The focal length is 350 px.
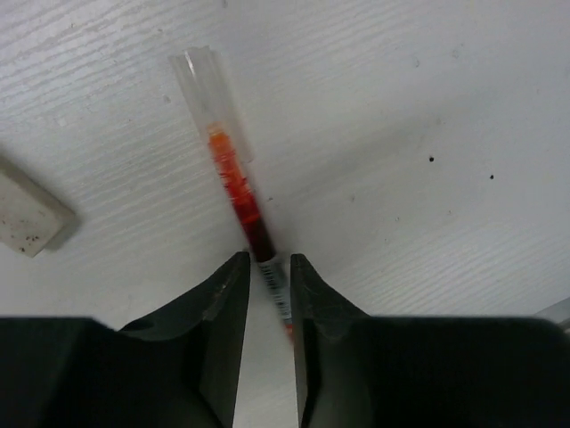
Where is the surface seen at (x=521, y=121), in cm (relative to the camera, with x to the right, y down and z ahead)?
(10.7, -4.3, 15.3)

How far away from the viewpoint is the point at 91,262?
139 millimetres

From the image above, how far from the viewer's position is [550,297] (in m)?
0.19

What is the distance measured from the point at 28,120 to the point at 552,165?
0.22m

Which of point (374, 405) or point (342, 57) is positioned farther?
point (342, 57)

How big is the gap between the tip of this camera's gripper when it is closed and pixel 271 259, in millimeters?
2

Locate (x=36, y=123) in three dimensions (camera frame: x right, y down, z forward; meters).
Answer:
(-0.087, -0.034, 0.122)

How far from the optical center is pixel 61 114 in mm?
122

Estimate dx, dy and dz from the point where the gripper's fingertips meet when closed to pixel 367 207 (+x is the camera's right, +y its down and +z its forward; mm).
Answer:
(43, -22, 3)

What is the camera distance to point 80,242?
136 mm

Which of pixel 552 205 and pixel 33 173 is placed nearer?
pixel 33 173

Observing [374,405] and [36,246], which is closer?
[374,405]

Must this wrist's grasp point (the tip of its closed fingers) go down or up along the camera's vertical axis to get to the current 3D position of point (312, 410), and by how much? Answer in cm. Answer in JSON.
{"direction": "down", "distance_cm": 2.6}

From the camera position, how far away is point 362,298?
0.17 metres

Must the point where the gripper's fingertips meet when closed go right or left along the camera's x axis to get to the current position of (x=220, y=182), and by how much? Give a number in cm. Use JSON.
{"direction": "left", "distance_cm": 1.9}

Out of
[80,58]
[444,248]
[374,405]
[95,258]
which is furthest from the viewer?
[444,248]

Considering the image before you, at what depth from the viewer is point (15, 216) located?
0.12 meters

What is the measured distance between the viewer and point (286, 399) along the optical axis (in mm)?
175

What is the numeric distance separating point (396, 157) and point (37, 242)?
14.4cm

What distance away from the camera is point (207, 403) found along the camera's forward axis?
7.4cm

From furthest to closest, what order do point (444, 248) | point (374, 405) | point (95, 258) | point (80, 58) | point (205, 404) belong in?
point (444, 248) > point (95, 258) > point (80, 58) > point (205, 404) > point (374, 405)

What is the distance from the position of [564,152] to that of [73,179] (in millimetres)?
214

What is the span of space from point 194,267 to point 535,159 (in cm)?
16.3

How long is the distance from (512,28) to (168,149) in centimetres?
14.7

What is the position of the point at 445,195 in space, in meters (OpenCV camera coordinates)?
(0.075, -0.011, 0.157)

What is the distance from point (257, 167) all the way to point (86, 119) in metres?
0.06

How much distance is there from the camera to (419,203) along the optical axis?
0.16 meters
